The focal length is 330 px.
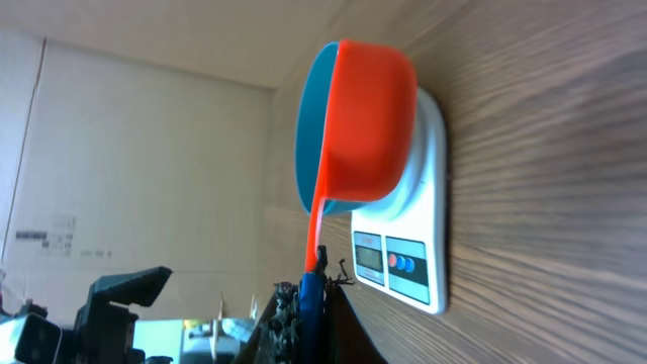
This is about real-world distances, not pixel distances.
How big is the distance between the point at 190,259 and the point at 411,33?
0.93m

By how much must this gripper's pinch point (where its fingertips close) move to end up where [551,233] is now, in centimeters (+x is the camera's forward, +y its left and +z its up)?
(11.2, -14.7, 0.1)

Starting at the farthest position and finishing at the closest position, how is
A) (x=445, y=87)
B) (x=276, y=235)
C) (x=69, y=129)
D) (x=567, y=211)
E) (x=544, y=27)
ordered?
(x=69, y=129), (x=276, y=235), (x=445, y=87), (x=544, y=27), (x=567, y=211)

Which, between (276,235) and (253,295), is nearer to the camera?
(276,235)

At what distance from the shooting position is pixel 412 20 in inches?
14.63

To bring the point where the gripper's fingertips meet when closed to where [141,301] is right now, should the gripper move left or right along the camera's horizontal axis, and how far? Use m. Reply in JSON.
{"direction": "left", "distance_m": 0.207}

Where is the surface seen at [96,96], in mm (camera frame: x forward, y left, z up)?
(956, 659, 247)

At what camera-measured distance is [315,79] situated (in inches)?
14.37

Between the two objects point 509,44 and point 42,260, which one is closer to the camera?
point 509,44

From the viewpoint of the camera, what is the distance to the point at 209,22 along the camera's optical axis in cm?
69.6

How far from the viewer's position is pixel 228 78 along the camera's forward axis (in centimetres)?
102.1

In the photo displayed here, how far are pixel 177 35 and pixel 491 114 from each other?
30.02 inches

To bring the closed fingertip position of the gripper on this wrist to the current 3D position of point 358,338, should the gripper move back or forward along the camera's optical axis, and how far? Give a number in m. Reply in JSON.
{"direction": "back", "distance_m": 0.032}

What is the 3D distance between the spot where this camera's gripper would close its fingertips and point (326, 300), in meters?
0.02

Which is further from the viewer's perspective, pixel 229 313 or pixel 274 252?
pixel 229 313

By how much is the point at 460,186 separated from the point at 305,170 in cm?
17.5

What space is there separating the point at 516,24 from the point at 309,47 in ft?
1.84

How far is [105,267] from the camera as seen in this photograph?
3.149 feet

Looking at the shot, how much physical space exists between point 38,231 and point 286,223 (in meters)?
0.71

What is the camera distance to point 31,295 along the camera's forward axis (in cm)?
90.3

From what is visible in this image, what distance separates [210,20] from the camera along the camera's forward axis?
2.268ft

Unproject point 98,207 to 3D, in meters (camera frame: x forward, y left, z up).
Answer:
(0.957, 0.653, -0.080)

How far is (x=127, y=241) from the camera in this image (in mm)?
979

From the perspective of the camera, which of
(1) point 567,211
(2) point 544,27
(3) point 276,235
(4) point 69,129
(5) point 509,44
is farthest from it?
(4) point 69,129

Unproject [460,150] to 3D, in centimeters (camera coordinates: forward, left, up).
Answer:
(28.7, -12.2, 2.7)

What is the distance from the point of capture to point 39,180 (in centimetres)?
91.2

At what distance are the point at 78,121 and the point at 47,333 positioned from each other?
848mm
